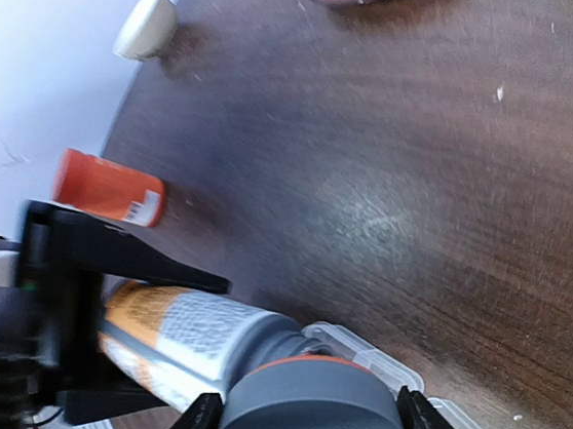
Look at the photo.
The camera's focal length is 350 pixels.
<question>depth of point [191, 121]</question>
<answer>33.9 cm</answer>
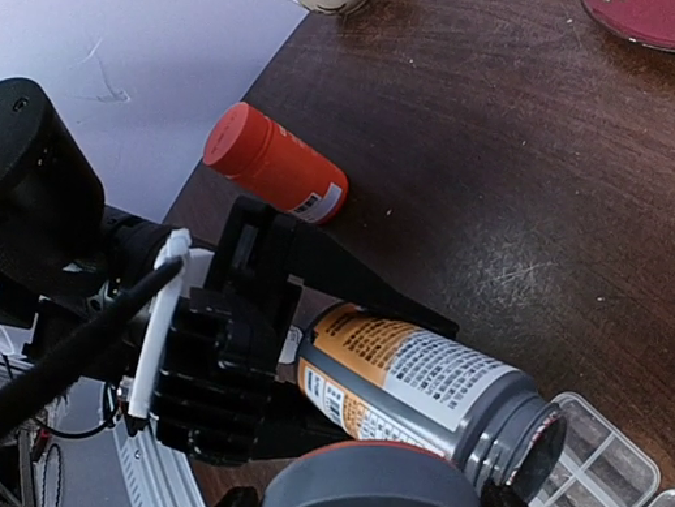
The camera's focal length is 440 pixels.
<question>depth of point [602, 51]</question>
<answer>23.7 cm</answer>
